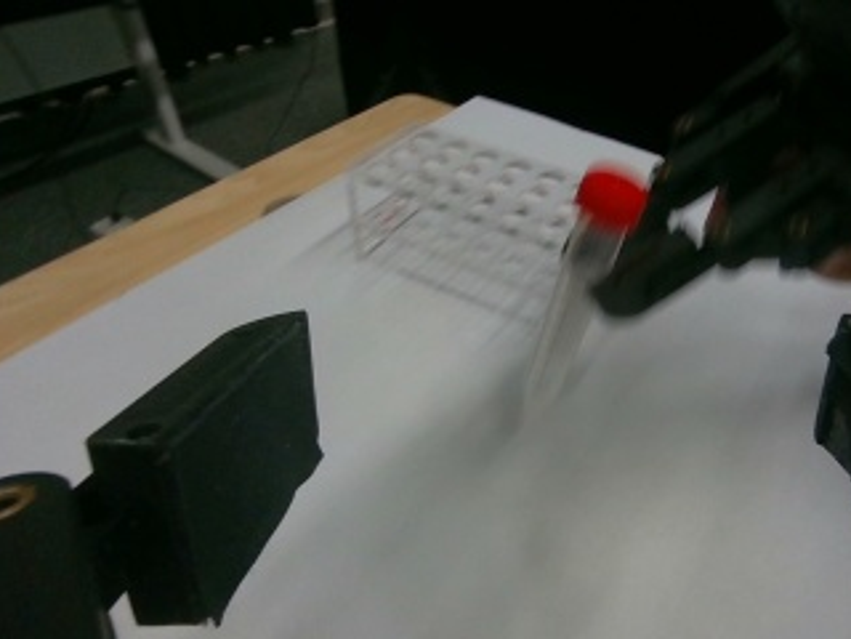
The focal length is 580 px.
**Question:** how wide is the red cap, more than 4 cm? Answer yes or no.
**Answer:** No

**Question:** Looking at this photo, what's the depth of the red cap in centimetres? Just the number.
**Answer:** 17.8

